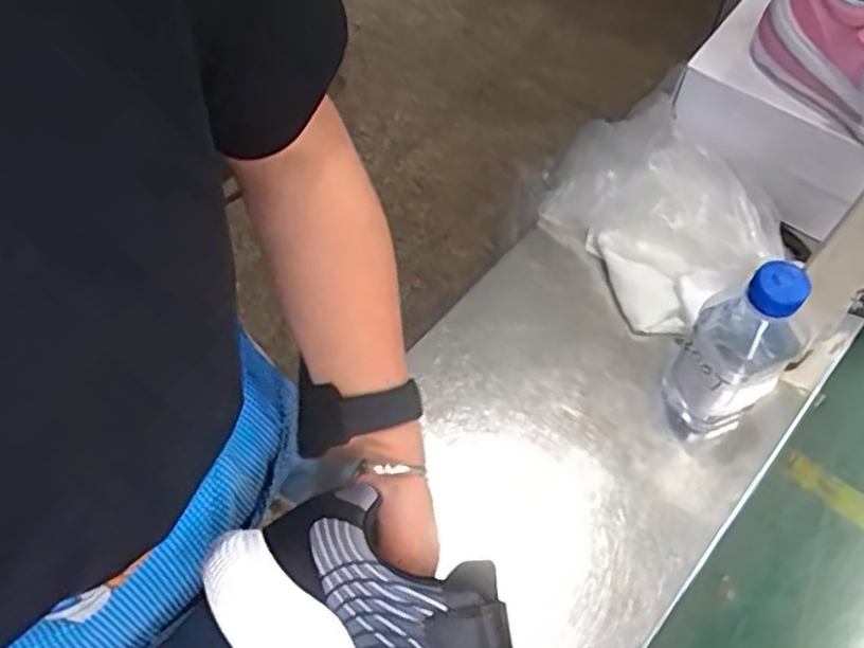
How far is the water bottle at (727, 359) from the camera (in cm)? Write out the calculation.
Edges: (797, 264), (682, 426)
Physical size ≈ 13.6 cm
Size in the image = sqrt((797 - 682)^2 + (426 - 264)^2) = 199 px
Focal length ≈ 750 px
Depth = focal length * physical size / size in the image = 750 * 13.6 / 199 = 51.3 cm
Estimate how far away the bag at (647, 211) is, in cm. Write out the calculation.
Edges: (588, 123), (723, 290)
Physical size ≈ 18.0 cm
Size in the image = sqrt((723 - 588)^2 + (290 - 123)^2) = 215 px
Depth = focal length * physical size / size in the image = 750 * 18.0 / 215 = 62.8 cm
